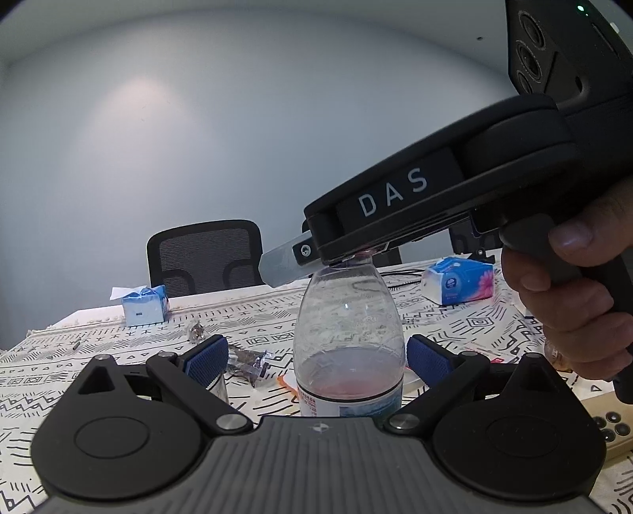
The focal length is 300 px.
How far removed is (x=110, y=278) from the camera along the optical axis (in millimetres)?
1449

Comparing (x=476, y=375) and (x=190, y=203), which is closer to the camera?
(x=476, y=375)

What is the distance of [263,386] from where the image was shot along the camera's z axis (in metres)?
0.319

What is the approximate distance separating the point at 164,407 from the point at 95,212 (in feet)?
6.242

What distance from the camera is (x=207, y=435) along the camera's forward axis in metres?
0.060

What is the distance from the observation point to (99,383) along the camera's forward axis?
0.247 ft

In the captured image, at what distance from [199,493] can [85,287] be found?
1.942 m

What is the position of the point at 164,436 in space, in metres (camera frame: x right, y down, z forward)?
(-0.034, 0.037, 0.051)

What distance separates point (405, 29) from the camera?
1.991 metres

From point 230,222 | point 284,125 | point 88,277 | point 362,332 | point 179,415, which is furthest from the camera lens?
point 284,125

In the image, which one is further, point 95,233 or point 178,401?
point 95,233

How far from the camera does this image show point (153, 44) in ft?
4.549

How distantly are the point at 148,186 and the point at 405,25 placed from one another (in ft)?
8.504

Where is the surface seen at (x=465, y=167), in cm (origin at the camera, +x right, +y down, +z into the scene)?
(3.4, -2.4, 5.9)

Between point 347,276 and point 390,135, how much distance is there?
7.083 ft

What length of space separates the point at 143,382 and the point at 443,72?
308.4cm

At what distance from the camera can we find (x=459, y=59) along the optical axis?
2235mm

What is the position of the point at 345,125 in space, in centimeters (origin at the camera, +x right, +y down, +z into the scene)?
(19.4, -100.3, 186.5)

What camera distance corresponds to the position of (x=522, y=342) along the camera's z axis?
1.001 feet

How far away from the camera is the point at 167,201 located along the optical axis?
1.558 meters

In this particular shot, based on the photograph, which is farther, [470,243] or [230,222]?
[470,243]

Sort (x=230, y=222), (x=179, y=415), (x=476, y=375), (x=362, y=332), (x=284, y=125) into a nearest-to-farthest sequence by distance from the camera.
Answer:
(x=179, y=415) < (x=476, y=375) < (x=362, y=332) < (x=230, y=222) < (x=284, y=125)

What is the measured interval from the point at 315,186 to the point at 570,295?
184.4 cm
